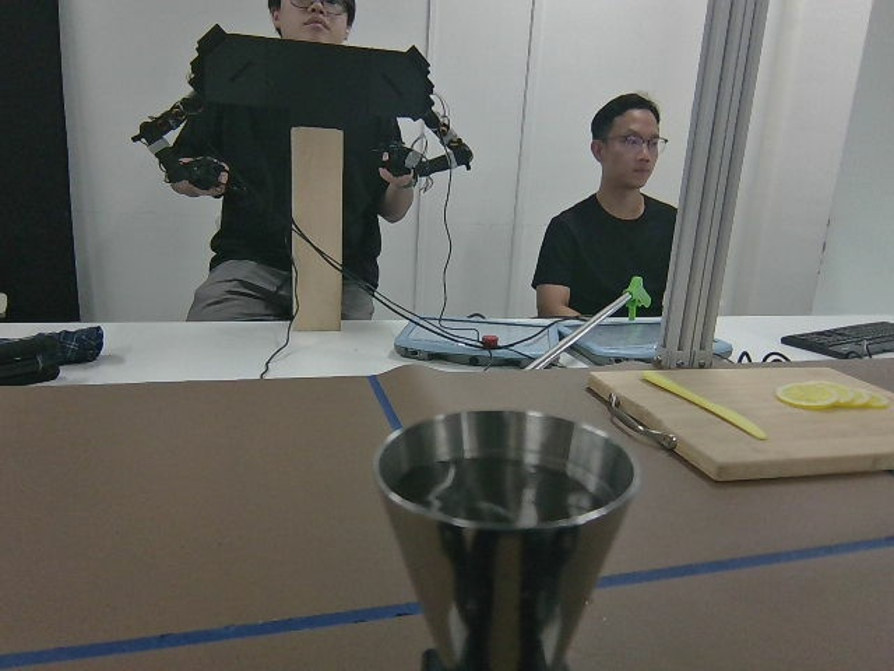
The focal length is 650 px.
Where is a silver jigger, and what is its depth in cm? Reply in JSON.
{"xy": [507, 502], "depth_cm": 14.6}
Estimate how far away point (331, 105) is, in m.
1.210
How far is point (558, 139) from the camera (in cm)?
270.3
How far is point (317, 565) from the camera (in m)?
0.388
